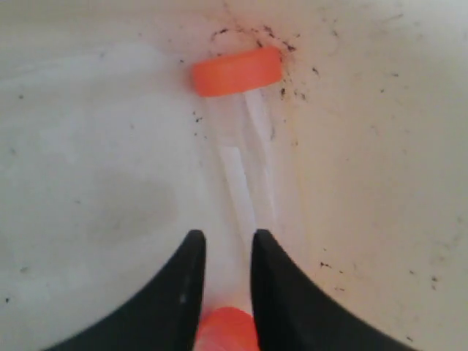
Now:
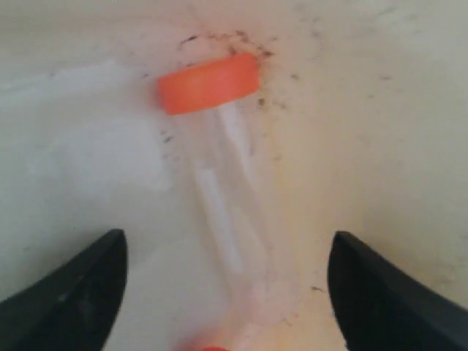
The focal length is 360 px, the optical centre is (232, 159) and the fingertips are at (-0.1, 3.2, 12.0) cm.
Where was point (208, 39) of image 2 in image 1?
[238, 32]
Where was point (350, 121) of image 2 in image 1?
[364, 112]
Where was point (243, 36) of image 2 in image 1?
[270, 31]
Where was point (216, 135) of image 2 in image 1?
[240, 118]
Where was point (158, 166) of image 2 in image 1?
[188, 141]
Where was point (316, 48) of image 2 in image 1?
[334, 46]
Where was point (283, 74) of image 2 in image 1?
[304, 67]
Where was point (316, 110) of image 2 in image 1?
[334, 101]
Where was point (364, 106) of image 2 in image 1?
[377, 98]
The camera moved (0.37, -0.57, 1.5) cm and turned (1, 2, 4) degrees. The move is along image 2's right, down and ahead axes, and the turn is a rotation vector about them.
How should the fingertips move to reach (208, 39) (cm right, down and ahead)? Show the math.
Same point in image 1: (238, 32)
Lens distortion: small
Without the rotation = (238, 32) rotated by (-1, -2, -4) degrees = (217, 39)
Shift in x = 217 - 208 = 9 px, too small to triangulate
Depth by eye: about 13.4 cm
Right of the camera = (x - centre x) * depth / focal length = (208 - 232) * 13.4 / 360 = -0.9 cm
Down from the camera = (y - centre y) * depth / focal length = (39 - 159) * 13.4 / 360 = -4.5 cm
Offset = (right, down, depth) - fingertips = (-0.9, -4.5, 13.4) - (-0.1, 3.2, 12.0) = (-0.8, -7.7, 1.4) cm
Would the fingertips close on that exact spot? no
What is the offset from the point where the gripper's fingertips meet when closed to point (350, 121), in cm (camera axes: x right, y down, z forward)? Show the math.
Same point in image 1: (364, 112)
Lens distortion: small
Without the rotation = (364, 112) rotated by (-1, -2, -4) degrees = (346, 110)
Shift in y = 110 - 121 = -11 px
Pixels from centre = 110 - 159 = -49 px
Depth = (focal length * move down - pixels from centre * move ahead) / shift = (360 * (-0.57) - (-49) * 1.5) / (-11) = (-205.2 - (-73.5)) / (-11) = -131.7 / (-11) = 12.0 cm
Right of the camera = (x - centre x) * depth / focal length = (350 - 232) * 12.0 / 360 = 3.9 cm
Down from the camera = (y - centre y) * depth / focal length = (121 - 159) * 12.0 / 360 = -1.3 cm
Offset = (right, down, depth) - fingertips = (3.9, -1.3, 12.0) - (-0.1, 3.2, 12.0) = (4.0, -4.5, 0.0) cm
Would the fingertips close on that exact spot? no
